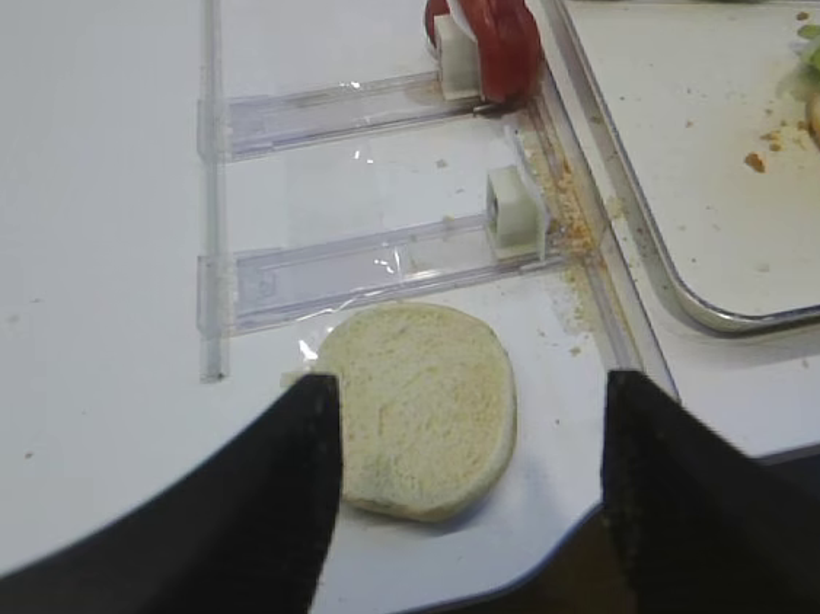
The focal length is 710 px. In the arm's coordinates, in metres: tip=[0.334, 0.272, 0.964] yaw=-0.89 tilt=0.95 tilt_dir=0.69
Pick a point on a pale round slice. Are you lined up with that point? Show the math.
Pale round slice: at (423, 370)
Spot straight below the gripper: (479, 583)
Gap right in the image ~ -0.021 m
Gap up in the image ~ 0.075 m
Image right, in the arm's axes = (cos(yaw), sin(yaw)) = (cos(-0.89), sin(-0.89)) = (0.629, -0.777)
Image up, in the arm's axes = (-sin(yaw), cos(yaw)) = (0.777, 0.629)
Move = gap right * image right + gap up * image up = -0.021 * (0.629, -0.777) + 0.075 * (0.777, 0.629) = (0.045, 0.063) m
Target = tip + move = (0.334, 0.272) + (0.045, 0.063) = (0.379, 0.335) m
Distance to move = sqrt(0.045**2 + 0.063**2) = 0.077 m
Lined up (within 0.02 m)? 0.077 >= 0.02, so no
